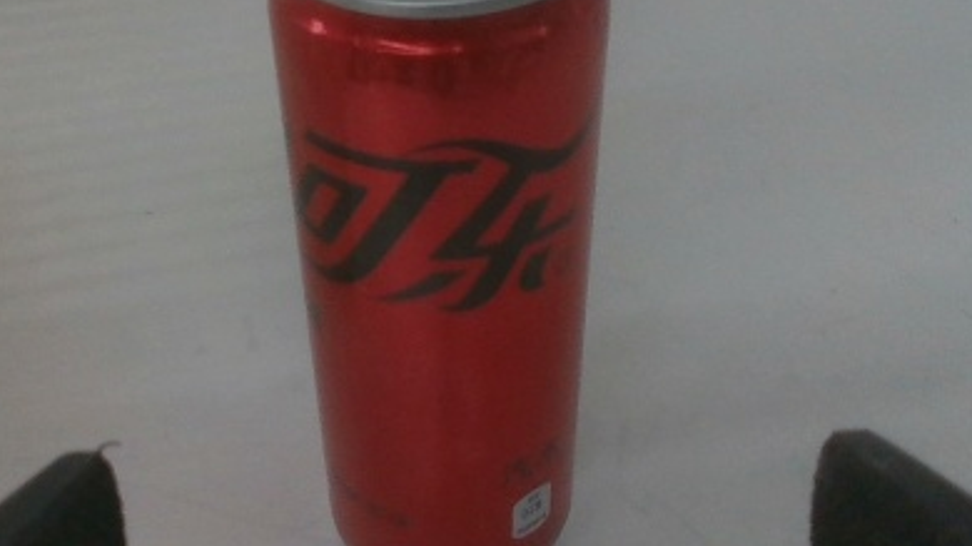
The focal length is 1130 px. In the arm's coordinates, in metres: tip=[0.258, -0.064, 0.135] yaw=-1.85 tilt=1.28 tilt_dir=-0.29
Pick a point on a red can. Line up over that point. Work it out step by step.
Red can: at (439, 228)
Going straight down, the gripper lands: below the picture
Gap right in the picture ≈ -0.002 m
Gap up in the picture ≈ 0.071 m
Picture right, in the arm's axes = (cos(yaw), sin(yaw)) = (cos(-1.85), sin(-1.85)) = (-0.276, -0.961)
Picture up, in the arm's axes = (-sin(yaw), cos(yaw)) = (0.961, -0.276)
Move = gap right × picture right + gap up × picture up = -0.002 × (-0.276, -0.961) + 0.071 × (0.961, -0.276) = (0.069, -0.018) m
Target = tip + move = (0.258, -0.064) + (0.069, -0.018) = (0.327, -0.082) m
Length of the move = √(0.069² + (-0.018)²) = 0.071 m
Lined up before moving (within 0.02 m)? 0.071 ≥ 0.02, so no
